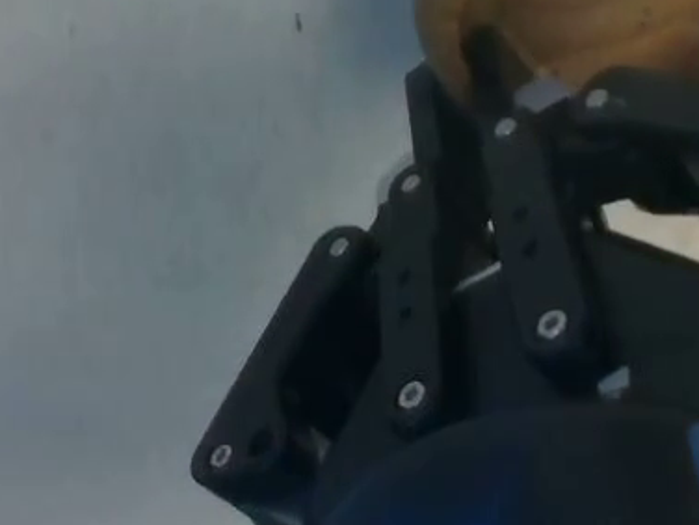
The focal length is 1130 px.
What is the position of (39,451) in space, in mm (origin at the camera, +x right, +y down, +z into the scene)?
(-110, 67, 402)

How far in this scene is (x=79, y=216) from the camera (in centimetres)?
33.3

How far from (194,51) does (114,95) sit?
2.7 cm

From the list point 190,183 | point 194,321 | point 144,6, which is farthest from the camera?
point 194,321

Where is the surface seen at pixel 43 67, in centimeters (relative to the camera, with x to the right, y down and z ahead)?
(-8.1, -5.2, 30.0)

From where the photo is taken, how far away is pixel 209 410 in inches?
15.26

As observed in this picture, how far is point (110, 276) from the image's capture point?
348mm

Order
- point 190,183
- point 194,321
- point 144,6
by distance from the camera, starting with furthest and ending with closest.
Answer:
point 194,321 > point 190,183 > point 144,6

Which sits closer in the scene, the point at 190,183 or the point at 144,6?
the point at 144,6

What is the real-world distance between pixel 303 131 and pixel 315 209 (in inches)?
1.08

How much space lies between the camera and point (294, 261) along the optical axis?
344 millimetres

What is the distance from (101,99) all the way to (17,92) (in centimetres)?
2.2

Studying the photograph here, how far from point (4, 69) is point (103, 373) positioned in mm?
117

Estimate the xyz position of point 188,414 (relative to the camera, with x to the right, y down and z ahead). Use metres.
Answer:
(-0.055, 0.052, 0.389)

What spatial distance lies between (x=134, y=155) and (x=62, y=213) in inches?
1.25

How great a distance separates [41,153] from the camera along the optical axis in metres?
0.32

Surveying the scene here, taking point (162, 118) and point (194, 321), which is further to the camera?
point (194, 321)

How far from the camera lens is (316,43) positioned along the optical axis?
0.966 feet

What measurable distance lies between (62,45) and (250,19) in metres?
0.05

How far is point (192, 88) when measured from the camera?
304 mm

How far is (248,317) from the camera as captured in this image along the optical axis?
1.176ft

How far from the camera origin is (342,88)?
30.3cm
